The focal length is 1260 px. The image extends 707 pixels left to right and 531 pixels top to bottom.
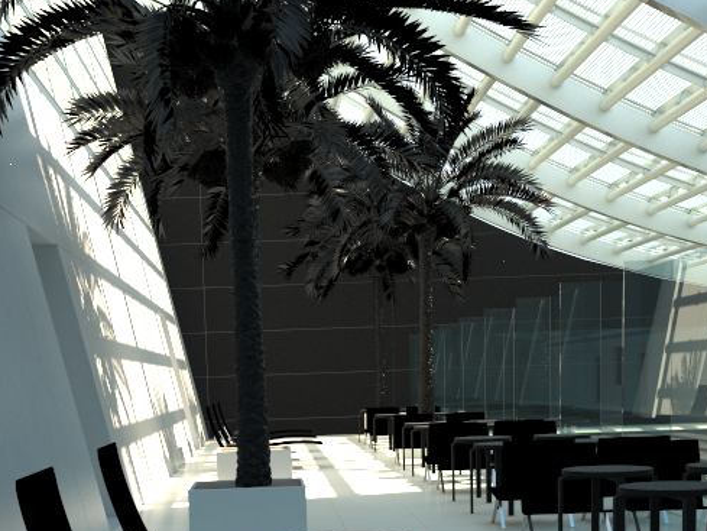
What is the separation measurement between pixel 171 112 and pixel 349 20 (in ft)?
7.73

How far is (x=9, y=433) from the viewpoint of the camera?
926cm

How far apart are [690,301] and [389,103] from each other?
56.7ft

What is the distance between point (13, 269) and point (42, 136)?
17.2ft

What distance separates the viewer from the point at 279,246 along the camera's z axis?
36.0 m

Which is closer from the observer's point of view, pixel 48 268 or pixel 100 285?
pixel 48 268

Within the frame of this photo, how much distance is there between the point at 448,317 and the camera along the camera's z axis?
1422 inches

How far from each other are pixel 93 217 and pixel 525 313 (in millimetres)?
6784

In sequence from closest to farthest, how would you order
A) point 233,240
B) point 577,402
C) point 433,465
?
point 233,240, point 577,402, point 433,465

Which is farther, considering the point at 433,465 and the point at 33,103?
the point at 433,465

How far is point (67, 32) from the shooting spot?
421 inches

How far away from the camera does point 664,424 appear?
44.6 feet

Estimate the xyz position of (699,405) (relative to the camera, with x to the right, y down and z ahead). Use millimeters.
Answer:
(3409, 1394, 12768)

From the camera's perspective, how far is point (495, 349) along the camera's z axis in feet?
72.7

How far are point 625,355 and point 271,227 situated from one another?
23034 mm

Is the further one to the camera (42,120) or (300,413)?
(300,413)

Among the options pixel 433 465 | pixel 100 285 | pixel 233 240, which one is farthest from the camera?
pixel 433 465

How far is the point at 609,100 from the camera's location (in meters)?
23.3

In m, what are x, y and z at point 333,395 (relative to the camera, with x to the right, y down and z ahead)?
(-0.55, 3.61, 35.72)

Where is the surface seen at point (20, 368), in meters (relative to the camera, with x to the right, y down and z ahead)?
(-2.78, 0.83, 10.47)

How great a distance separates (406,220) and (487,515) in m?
11.5

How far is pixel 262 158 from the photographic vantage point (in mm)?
17061

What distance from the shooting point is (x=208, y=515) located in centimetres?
1043
